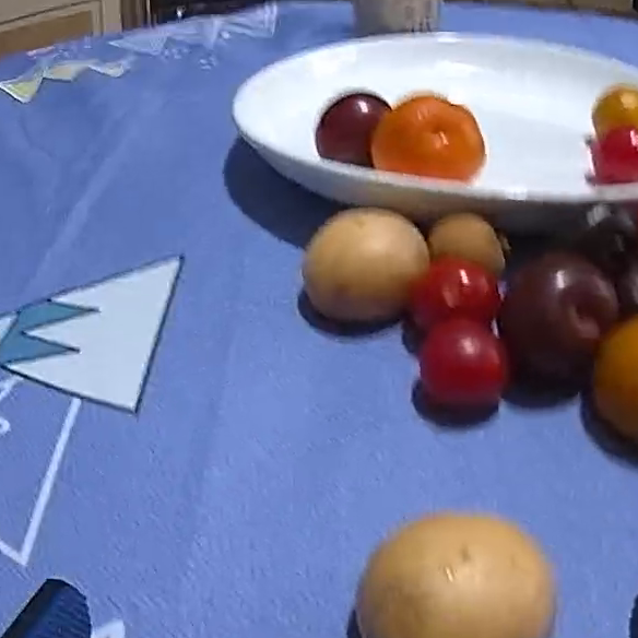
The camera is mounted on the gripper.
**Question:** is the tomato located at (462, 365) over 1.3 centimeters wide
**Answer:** Yes

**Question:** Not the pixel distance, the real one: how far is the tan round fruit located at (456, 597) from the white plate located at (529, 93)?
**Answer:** 36.4 centimeters

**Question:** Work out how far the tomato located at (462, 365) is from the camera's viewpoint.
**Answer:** 19.4 centimeters

